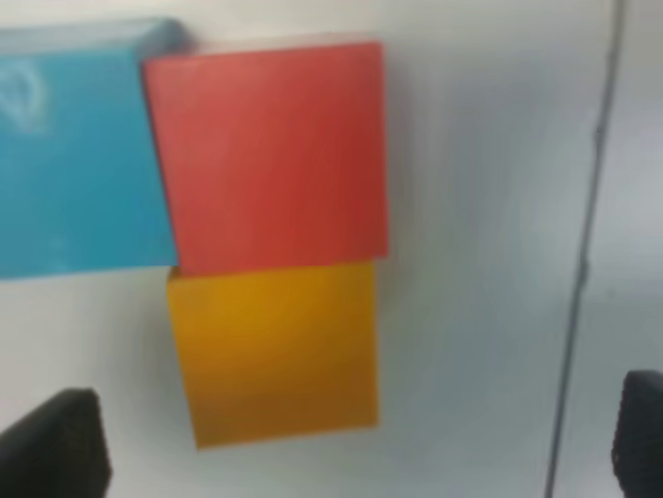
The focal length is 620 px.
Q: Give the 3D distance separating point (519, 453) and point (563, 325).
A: 4.6 cm
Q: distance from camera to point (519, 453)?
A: 19.7 cm
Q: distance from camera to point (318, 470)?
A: 19.2 cm
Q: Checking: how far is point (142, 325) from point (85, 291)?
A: 1.7 cm
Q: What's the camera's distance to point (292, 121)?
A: 11.0 cm
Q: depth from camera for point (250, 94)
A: 10.7 cm
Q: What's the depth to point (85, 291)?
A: 16.2 cm
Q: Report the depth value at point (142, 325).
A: 16.7 cm
